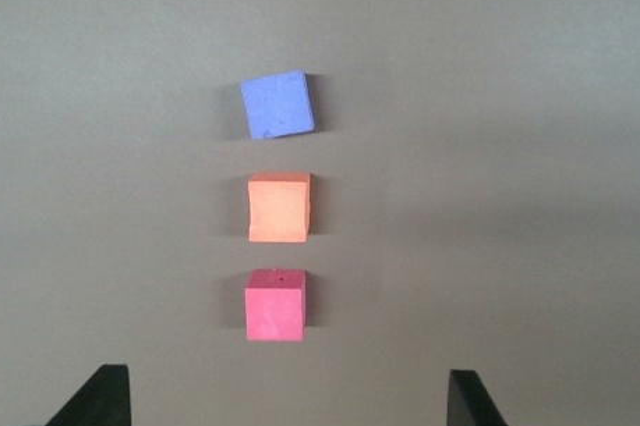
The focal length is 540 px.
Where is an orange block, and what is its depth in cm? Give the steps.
Location: (278, 205)
Edge pixels: (248, 208), (311, 208)
Size in pixels = 311 - 248 = 63 px
Actual size ≈ 6.4 cm
Distance from the camera = focal length × actual size / size in pixels = 540 × 6.4 / 63 = 54.9 cm
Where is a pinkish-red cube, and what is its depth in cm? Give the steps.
Location: (275, 304)
Edge pixels: (275, 269), (275, 341)
Size in pixels = 341 - 269 = 72 px
Actual size ≈ 7.9 cm
Distance from the camera = focal length × actual size / size in pixels = 540 × 7.9 / 72 = 59.2 cm
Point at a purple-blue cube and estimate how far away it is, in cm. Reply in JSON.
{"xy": [278, 106], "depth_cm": 53.1}
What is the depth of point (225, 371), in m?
0.646
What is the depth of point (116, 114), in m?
0.592
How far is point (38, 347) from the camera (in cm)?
64.4
